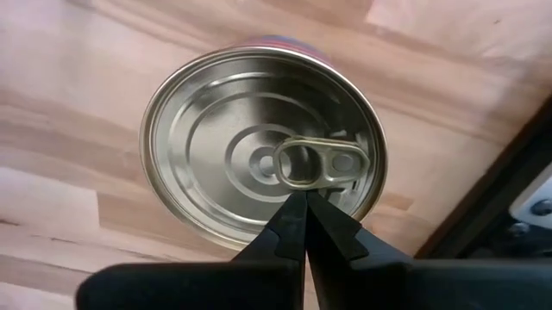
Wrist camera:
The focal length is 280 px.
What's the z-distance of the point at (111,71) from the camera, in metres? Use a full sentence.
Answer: The point at (111,71) has a depth from the camera of 0.126 meters.
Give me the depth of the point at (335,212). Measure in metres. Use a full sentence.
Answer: By my estimate, the point at (335,212) is 0.085 meters from the camera.
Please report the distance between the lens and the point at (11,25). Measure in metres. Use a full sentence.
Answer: The distance from the camera to the point at (11,25) is 0.119 meters.
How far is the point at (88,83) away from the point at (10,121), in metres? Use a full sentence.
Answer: Taking depth into account, the point at (88,83) and the point at (10,121) are 0.055 meters apart.
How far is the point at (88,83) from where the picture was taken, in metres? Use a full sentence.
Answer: Seen from the camera, the point at (88,83) lies at a depth of 0.130 meters.
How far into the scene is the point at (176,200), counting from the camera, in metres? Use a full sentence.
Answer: The point at (176,200) lies at roughly 0.121 meters from the camera.
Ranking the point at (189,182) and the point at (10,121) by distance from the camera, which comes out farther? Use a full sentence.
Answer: Of the point at (189,182) and the point at (10,121), the camera is farther from the point at (10,121).
